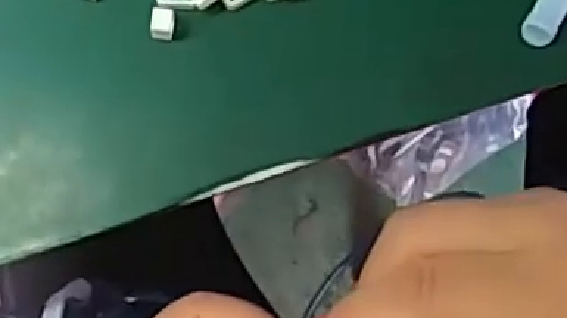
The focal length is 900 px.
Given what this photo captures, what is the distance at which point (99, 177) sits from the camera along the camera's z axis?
0.30 metres

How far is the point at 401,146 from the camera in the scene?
1.03 m

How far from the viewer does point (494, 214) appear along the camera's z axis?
0.740ft

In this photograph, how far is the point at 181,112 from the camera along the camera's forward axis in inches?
11.85

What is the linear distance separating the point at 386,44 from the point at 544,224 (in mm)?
111

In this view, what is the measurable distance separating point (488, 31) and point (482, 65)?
12 mm

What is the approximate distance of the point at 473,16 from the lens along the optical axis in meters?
0.31

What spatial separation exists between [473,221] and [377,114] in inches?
3.52

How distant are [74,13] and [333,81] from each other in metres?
0.09

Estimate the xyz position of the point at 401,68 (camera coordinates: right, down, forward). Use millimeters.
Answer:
(41, -31, 311)

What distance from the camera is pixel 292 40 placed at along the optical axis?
0.31 meters

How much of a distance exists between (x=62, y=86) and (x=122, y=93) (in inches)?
0.82

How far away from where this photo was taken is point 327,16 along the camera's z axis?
1.019 feet

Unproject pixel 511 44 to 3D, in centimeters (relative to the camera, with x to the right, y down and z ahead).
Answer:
(7.9, -4.0, 31.0)

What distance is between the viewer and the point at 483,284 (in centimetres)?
21.8

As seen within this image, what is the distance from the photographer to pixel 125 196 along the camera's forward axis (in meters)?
0.30

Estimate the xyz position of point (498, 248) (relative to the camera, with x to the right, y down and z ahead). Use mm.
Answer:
(52, 22, 220)

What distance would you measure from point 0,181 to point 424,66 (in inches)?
5.85
